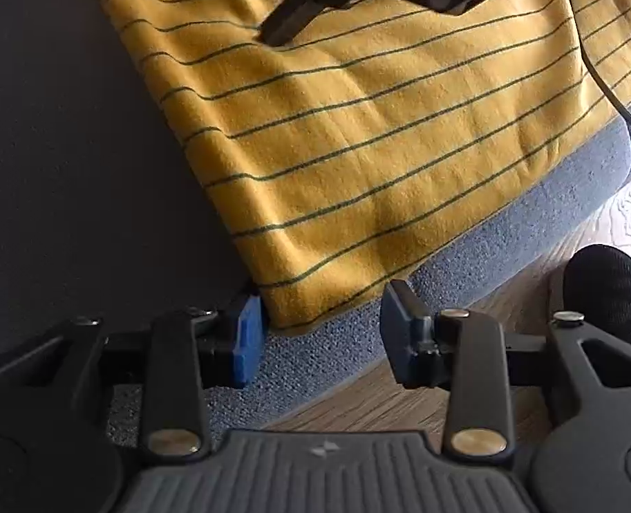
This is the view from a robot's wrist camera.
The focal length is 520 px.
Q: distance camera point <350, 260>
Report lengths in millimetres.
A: About 180mm
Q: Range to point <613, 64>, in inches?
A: About 10.2in
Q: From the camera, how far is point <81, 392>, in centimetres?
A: About 7.4cm
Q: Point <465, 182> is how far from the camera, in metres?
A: About 0.204m
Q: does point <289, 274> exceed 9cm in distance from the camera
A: Yep
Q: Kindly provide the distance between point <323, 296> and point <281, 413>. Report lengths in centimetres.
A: About 6.0cm
